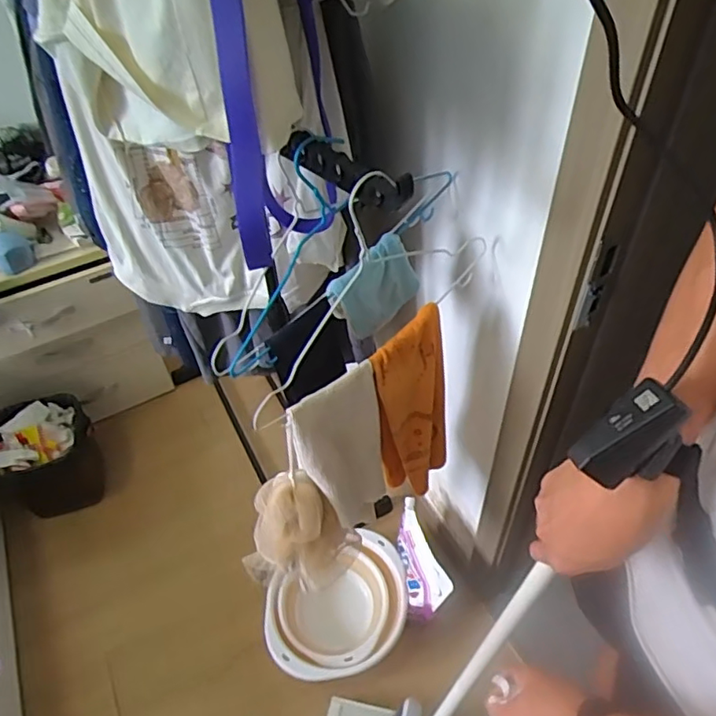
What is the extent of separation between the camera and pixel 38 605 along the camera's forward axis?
50.39 inches

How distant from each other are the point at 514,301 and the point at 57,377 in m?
1.270

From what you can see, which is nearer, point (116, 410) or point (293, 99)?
point (293, 99)

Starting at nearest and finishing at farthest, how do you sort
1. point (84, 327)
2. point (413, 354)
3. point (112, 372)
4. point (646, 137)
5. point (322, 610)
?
1. point (646, 137)
2. point (413, 354)
3. point (322, 610)
4. point (84, 327)
5. point (112, 372)

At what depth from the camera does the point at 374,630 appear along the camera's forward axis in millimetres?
1204

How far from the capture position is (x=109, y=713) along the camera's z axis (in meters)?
1.134

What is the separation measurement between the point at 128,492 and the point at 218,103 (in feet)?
3.935

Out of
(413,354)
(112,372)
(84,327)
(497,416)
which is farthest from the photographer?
(112,372)

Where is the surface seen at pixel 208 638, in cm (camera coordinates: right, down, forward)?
(-33.5, 62.7, 127.5)

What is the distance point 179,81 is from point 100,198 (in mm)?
337

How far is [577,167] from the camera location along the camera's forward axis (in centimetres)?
57.1

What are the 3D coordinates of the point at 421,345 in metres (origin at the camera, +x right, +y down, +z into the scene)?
(0.083, -0.017, 0.751)

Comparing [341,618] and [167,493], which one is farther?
[167,493]

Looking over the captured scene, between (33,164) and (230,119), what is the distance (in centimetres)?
114.9

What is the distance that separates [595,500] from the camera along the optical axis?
0.399m

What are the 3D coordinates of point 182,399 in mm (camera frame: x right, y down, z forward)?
(-524, 124, 1709)

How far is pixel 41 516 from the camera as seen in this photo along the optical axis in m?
1.437

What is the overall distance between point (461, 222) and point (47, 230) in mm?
1078

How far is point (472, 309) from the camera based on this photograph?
2.863 feet

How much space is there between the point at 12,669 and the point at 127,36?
47.64 inches

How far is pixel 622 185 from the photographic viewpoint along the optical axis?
55.2cm

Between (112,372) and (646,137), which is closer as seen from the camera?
(646,137)

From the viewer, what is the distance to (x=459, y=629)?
1.219 metres
